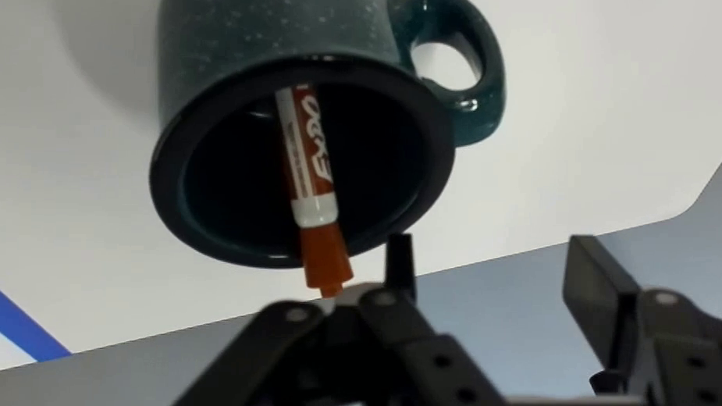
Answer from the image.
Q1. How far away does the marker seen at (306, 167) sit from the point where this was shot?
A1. Roughly 210 millimeters.

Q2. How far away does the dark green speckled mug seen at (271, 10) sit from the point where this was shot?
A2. Roughly 174 millimeters.

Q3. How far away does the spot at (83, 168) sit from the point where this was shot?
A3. Roughly 287 millimeters.

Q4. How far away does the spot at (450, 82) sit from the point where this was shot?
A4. Roughly 294 millimeters.

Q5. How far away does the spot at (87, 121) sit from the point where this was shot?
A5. Roughly 267 millimeters.

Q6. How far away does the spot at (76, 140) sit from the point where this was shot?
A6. Roughly 273 millimeters.

